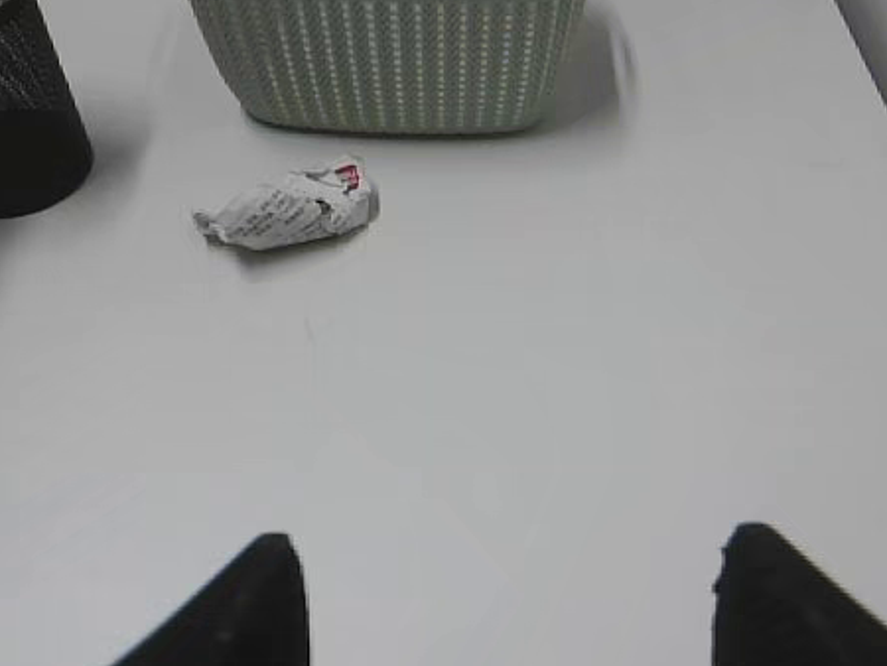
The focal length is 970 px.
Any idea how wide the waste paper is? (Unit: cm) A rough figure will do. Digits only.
3

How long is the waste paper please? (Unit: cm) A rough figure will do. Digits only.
8

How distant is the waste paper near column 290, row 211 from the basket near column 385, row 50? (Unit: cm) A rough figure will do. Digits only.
9

